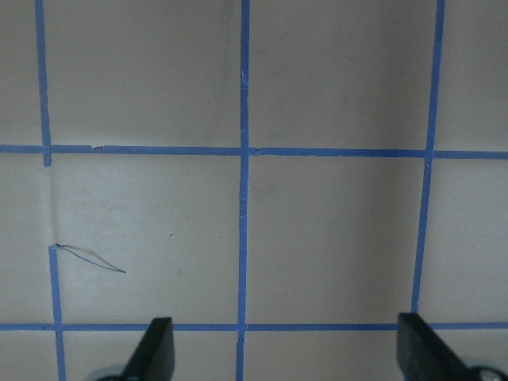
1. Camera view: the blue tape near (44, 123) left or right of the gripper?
left
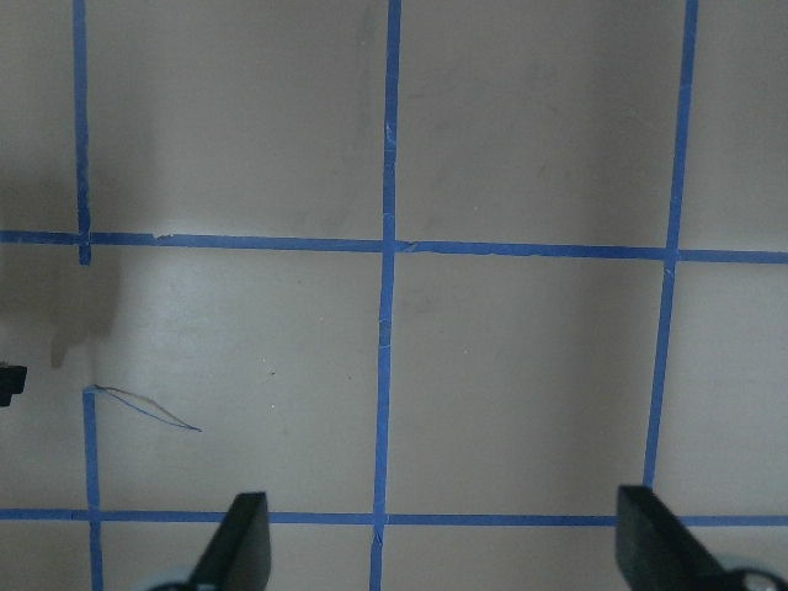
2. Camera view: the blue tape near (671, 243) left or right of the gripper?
right
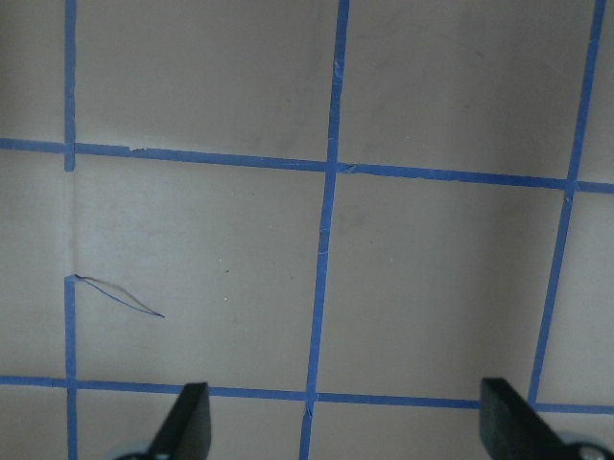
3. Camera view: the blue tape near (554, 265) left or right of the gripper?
right
